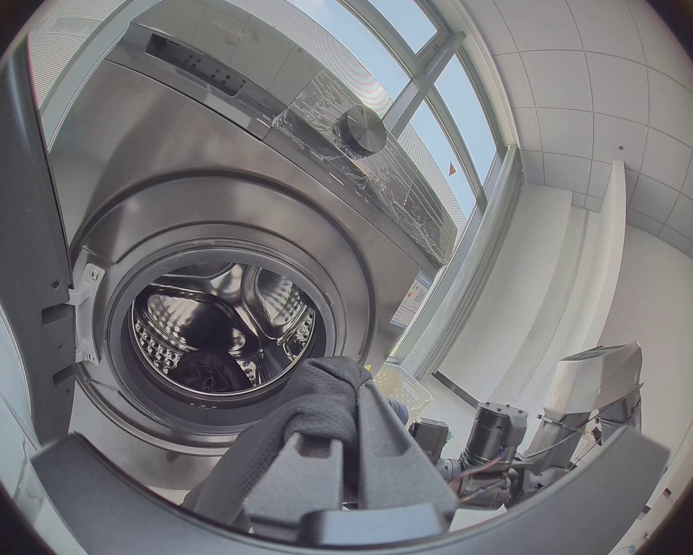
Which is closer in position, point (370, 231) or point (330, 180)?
point (330, 180)

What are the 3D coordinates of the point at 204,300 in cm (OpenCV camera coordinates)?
(-35.5, 5.8, 43.8)

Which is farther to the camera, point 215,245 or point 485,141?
point 485,141

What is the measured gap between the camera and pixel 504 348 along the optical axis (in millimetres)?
1758

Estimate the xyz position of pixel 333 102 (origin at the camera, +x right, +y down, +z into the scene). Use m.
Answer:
(-0.014, -0.188, 0.172)

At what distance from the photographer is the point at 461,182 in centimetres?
164.3

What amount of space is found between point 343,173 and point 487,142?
8.451 ft

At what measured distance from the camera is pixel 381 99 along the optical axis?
3.180 ft

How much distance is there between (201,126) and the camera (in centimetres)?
12.5

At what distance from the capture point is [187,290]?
0.407 m

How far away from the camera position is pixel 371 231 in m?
0.259

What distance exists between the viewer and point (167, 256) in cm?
15.2

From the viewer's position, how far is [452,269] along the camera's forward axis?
189.4cm

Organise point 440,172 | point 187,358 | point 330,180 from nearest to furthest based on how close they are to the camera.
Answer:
point 330,180 → point 187,358 → point 440,172

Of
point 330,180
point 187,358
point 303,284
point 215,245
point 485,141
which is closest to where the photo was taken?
point 215,245

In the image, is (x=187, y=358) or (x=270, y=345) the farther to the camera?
(x=270, y=345)

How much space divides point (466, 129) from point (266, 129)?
212.2cm

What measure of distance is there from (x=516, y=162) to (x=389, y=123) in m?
2.043

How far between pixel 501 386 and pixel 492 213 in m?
1.892

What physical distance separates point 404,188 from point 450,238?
0.550 ft

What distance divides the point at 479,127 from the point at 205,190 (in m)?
2.488

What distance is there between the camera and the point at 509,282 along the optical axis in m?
1.909

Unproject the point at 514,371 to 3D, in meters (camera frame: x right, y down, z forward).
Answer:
(1.860, 1.047, 1.689)
